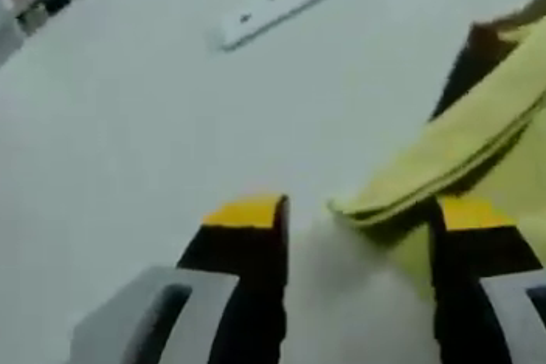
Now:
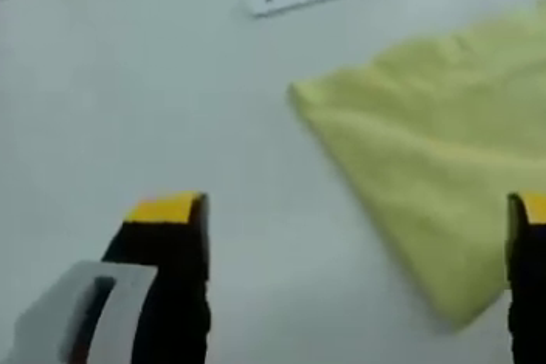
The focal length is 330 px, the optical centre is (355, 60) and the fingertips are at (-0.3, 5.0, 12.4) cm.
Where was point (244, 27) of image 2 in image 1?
[223, 58]
